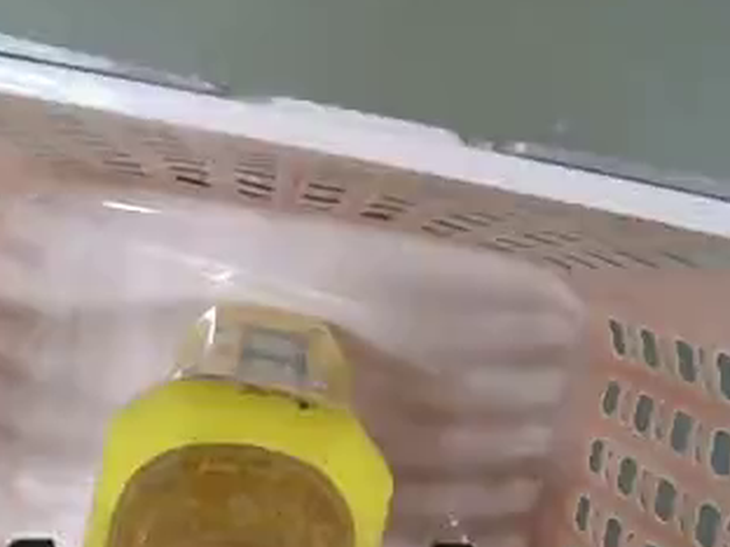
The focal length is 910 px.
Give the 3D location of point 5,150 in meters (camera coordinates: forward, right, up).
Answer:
(0.273, -0.111, 0.038)

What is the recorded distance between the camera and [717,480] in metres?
0.269

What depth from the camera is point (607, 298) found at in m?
0.329

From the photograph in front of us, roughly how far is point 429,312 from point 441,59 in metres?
0.097

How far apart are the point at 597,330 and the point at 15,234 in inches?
8.66

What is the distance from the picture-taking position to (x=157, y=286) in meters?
0.340

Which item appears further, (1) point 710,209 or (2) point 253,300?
(2) point 253,300

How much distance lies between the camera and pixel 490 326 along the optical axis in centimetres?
35.4

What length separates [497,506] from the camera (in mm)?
361

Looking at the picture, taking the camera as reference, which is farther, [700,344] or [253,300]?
[253,300]

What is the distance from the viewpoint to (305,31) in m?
0.344

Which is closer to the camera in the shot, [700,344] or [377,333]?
[700,344]

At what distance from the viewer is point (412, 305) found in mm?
350

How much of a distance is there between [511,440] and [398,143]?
8.05 inches

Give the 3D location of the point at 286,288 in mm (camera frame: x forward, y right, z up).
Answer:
(345, -30, -6)

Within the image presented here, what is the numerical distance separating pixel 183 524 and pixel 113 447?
3.5 centimetres

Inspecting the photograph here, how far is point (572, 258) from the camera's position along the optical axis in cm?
31.0
